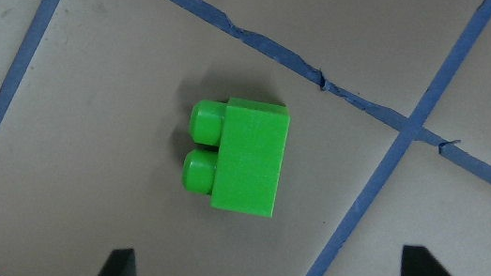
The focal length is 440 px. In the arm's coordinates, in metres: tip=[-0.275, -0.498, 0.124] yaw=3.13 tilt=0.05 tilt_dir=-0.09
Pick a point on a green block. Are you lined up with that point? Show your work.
Green block: at (238, 175)
Spot straight below the gripper: (262, 182)
Gap right in the image ≈ -0.013 m
Gap up in the image ≈ 0.005 m
Image right, in the arm's axes = (cos(yaw), sin(yaw)) = (cos(3.13), sin(3.13)) = (-1.000, 0.012)
Image up, in the arm's axes = (-sin(yaw), cos(yaw)) = (-0.012, -1.000)
Move = gap right × image right + gap up × image up = -0.013 × (-1.000, 0.012) + 0.005 × (-0.012, -1.000) = (0.013, -0.005) m
Target = tip + move = (-0.275, -0.498) + (0.013, -0.005) = (-0.262, -0.503) m
Distance to move = √(0.013² + (-0.005)²) = 0.014 m
Lined up (within 0.02 m)? 0.014 < 0.02, so yes
